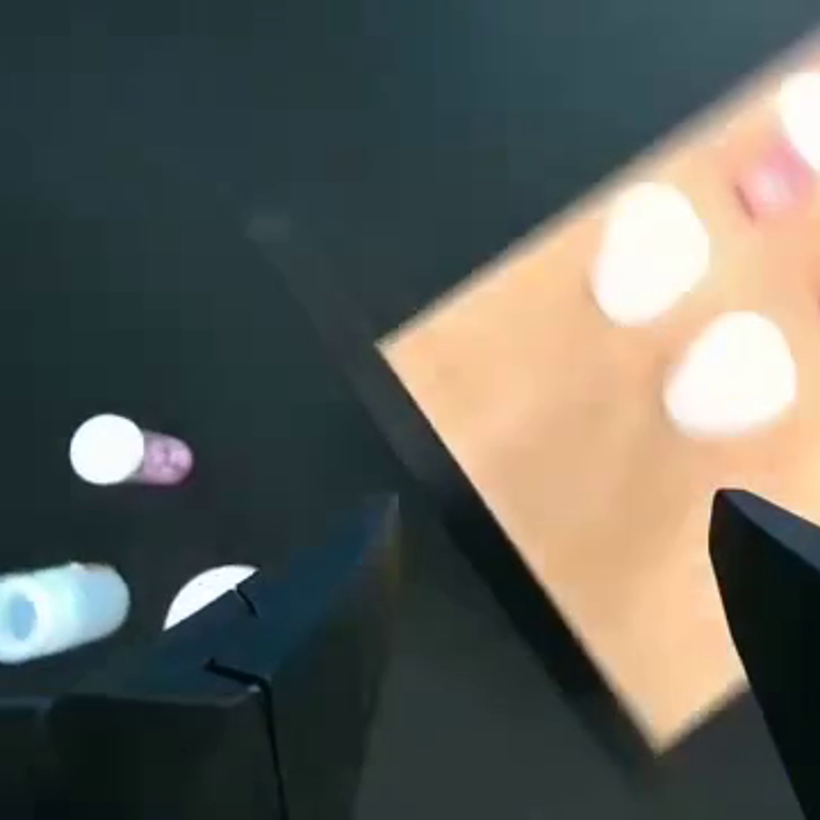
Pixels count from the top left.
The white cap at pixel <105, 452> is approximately 2.7 cm in width.
